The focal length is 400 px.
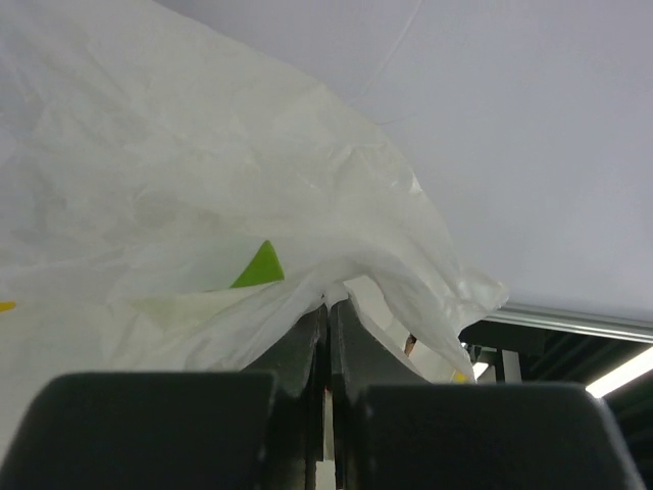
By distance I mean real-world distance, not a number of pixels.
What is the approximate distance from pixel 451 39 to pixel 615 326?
669 mm

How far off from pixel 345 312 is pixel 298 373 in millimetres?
44

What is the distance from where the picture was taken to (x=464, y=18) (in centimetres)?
41.8

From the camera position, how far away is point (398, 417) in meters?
0.03

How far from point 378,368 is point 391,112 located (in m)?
0.48

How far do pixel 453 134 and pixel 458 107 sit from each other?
3.8cm

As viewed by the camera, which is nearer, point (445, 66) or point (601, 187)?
point (445, 66)

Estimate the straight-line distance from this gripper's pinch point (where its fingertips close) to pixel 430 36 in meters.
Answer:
0.40

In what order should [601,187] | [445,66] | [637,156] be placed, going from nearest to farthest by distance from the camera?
[445,66]
[637,156]
[601,187]

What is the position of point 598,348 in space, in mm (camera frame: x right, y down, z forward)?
(1339, 513, 1990)

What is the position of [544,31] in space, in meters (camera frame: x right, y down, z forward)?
(0.223, -0.227, 0.416)

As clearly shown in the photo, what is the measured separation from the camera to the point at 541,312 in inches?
31.56

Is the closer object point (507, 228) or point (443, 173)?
point (443, 173)

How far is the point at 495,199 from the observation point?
0.60 m

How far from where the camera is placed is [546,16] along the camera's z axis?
40.6 centimetres

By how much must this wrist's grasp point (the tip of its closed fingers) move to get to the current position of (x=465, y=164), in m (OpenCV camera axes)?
(0.189, -0.134, 0.411)

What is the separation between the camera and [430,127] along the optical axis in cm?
52.3

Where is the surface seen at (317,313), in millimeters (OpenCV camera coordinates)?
(-4, 20, 118)

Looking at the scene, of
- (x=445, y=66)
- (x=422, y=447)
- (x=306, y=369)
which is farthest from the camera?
(x=445, y=66)

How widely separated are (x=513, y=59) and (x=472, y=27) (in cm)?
6.2

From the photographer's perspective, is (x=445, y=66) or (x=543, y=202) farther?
(x=543, y=202)

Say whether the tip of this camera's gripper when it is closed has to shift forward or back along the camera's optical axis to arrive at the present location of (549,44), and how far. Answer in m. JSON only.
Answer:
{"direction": "forward", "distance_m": 0.276}

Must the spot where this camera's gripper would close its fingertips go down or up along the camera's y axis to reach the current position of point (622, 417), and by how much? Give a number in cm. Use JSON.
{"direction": "down", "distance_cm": 76.1}

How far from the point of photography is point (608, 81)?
0.45 meters

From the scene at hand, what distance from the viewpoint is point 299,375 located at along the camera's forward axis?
7.4 cm

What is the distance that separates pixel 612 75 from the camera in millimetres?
439
